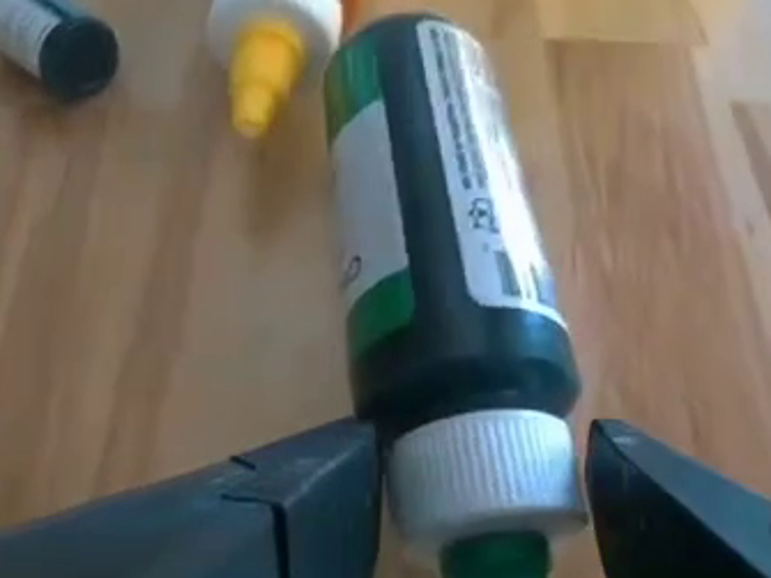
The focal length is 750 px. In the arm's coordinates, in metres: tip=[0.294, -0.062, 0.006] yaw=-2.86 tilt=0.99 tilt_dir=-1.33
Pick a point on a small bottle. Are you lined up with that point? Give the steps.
Small bottle: at (44, 31)
Spot straight below the gripper: (496, 446)
Error right in the image ≈ -0.091 m
Error up in the image ≈ 0.094 m
Image right, in the arm's axes = (cos(yaw), sin(yaw)) = (cos(-2.86), sin(-2.86)) = (-0.961, -0.278)
Image up, in the arm's axes = (-sin(yaw), cos(yaw)) = (0.278, -0.961)
Move = error right × image right + error up × image up = -0.091 × (-0.961, -0.278) + 0.094 × (0.278, -0.961) = (0.114, -0.065) m
Target = tip + move = (0.294, -0.062) + (0.114, -0.065) = (0.408, -0.127) m
Length of the move = √(0.114² + (-0.065)²) = 0.131 m
Lined up (within 0.02 m)? 0.131 ≥ 0.02, so no
